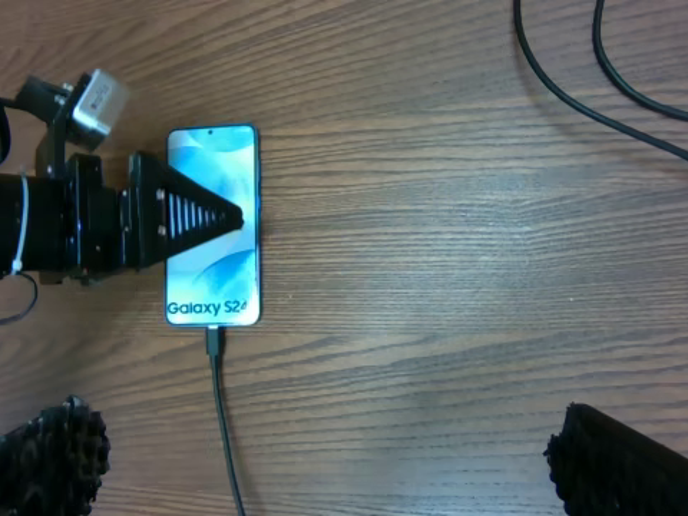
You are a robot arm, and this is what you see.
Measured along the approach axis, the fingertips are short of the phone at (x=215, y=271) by 25.4 centimetres.
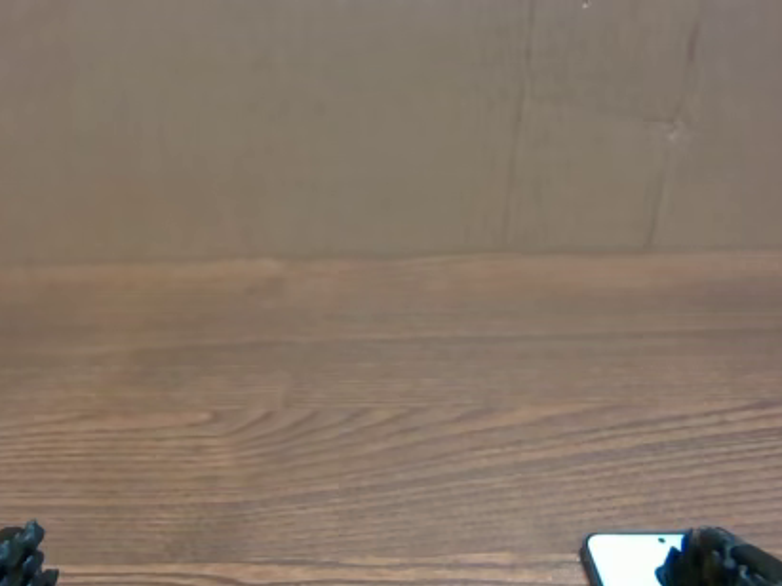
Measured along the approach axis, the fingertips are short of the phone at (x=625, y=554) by 15.0 centimetres.
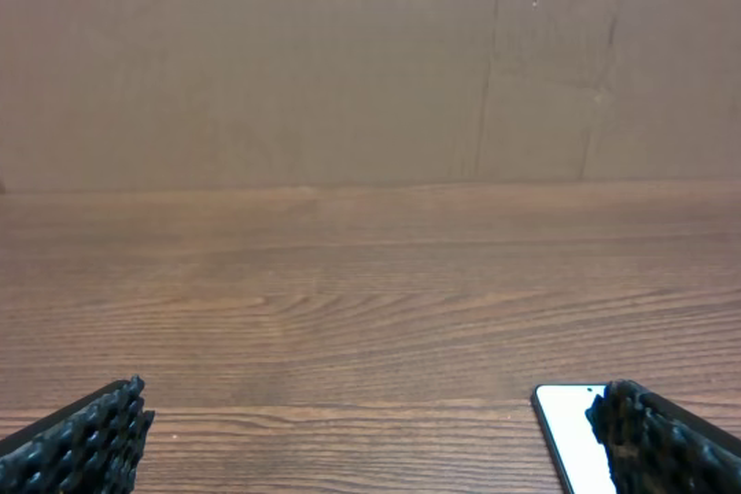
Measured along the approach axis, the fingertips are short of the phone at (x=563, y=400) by 15.0 centimetres.
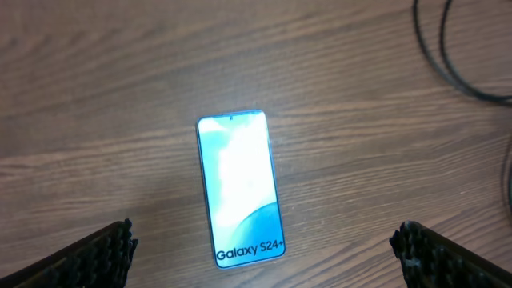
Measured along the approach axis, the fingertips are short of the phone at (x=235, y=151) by 18.0 centimetres.
